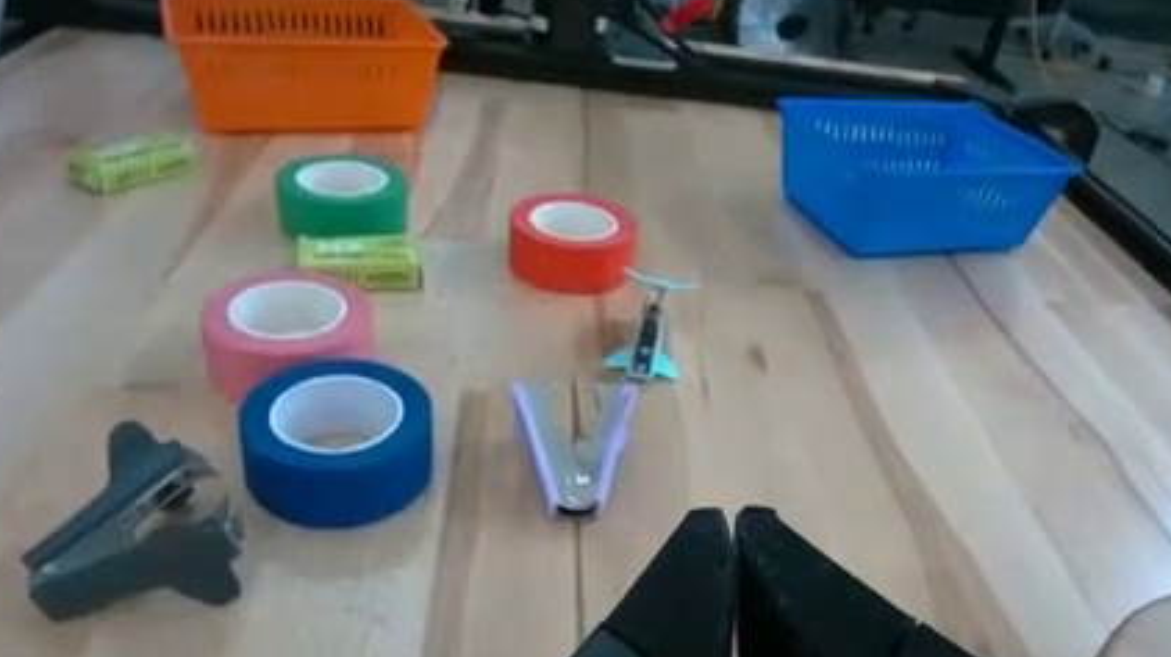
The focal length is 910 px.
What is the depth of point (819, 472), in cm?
34.4
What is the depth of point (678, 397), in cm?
37.2
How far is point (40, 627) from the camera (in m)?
0.240
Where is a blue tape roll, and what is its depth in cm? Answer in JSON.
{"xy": [339, 414], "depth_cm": 29.9}
